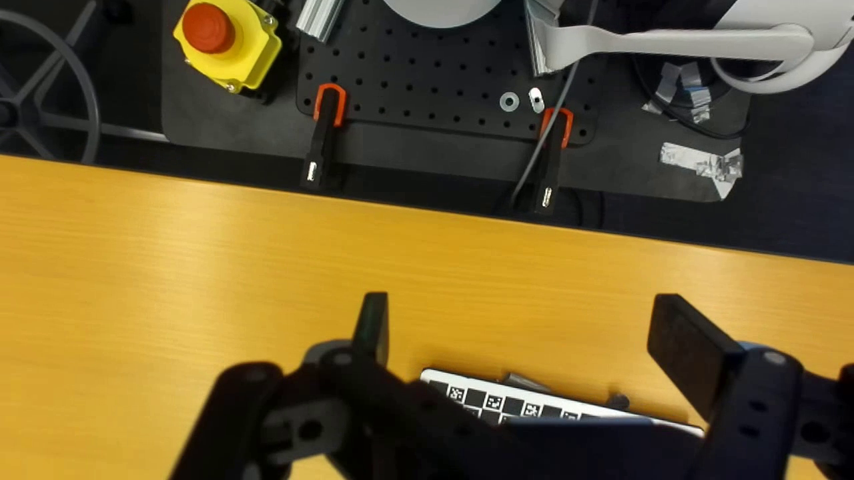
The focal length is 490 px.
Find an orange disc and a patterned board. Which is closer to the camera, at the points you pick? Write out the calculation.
Orange disc: pixel (205, 24), depth ≈ 45.0 cm
Patterned board: pixel (496, 402), depth ≈ 50.7 cm
Compare the depths: 45.0 < 50.7
Answer: orange disc
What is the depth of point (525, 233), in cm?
49.5
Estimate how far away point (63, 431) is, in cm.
56.1
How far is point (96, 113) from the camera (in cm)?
110.7
